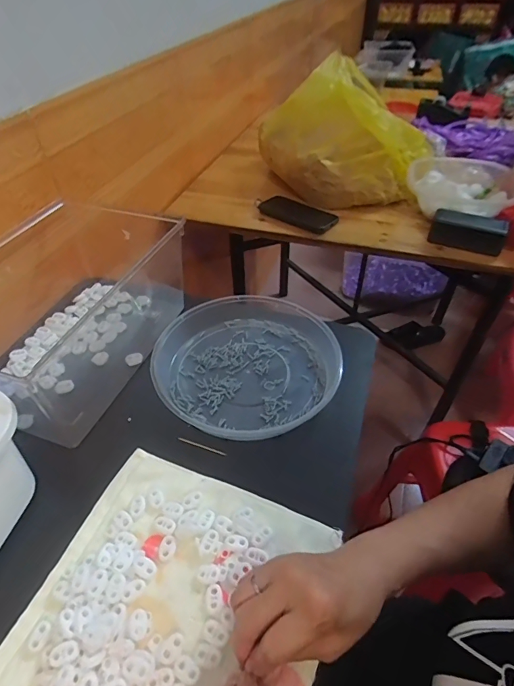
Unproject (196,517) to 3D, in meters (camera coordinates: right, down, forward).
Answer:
(-0.059, 0.171, 0.402)

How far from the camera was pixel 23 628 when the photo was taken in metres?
0.345

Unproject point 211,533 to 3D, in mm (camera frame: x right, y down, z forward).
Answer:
(-44, 182, 391)

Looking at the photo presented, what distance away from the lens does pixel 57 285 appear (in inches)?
26.51

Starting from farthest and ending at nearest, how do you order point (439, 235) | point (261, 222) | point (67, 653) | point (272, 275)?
point (272, 275) > point (261, 222) > point (439, 235) > point (67, 653)

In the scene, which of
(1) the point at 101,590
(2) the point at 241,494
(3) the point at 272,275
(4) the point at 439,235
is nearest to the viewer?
(1) the point at 101,590

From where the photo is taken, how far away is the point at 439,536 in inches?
14.41

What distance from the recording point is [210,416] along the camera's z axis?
0.497m

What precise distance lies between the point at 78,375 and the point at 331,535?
1.213 ft

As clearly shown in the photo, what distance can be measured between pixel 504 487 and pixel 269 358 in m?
0.301

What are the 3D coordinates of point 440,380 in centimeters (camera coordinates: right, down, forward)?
(62.8, 12.8, 140.4)

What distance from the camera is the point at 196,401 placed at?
51.1cm

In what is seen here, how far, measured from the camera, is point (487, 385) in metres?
1.402

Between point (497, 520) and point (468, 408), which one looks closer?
point (497, 520)

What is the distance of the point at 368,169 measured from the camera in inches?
36.48

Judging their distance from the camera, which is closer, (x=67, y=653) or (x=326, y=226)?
(x=67, y=653)

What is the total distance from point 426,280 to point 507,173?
0.909 meters

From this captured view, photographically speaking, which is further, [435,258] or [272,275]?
[272,275]

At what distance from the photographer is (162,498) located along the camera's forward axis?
0.414 m

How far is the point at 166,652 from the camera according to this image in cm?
32.6

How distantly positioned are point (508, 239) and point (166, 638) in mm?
811

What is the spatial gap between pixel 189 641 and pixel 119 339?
0.381 meters

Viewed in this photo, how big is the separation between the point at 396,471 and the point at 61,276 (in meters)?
0.763
